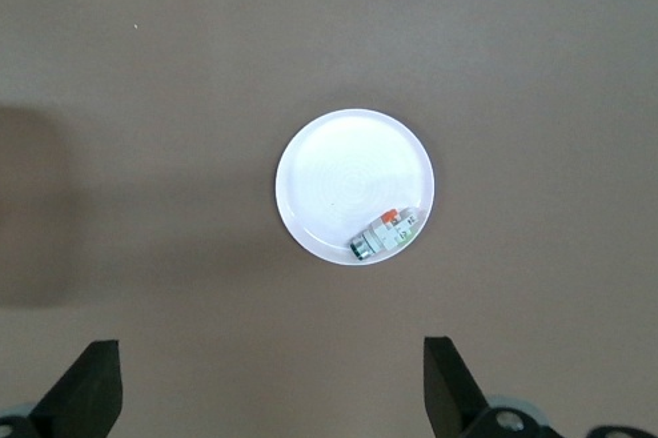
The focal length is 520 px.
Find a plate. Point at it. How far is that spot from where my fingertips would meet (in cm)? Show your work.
Where the fingertips would meet: at (272, 348), depth ≈ 16.4 cm
Plate: at (354, 165), depth ≈ 61.2 cm
Ahead = object depth - fingertip depth = 61.2 - 16.4 = 44.8 cm
Right of the fingertips ≈ 6.8 cm
Down from the fingertips ≈ -5.4 cm
Straight-line distance = sqrt(ahead^2 + right^2 + down^2) = sqrt(44.8^2 + 6.8^2 + (-5.4)^2) = 45.6 cm
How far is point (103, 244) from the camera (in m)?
0.64
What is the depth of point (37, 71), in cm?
61.6
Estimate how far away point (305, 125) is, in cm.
61.2
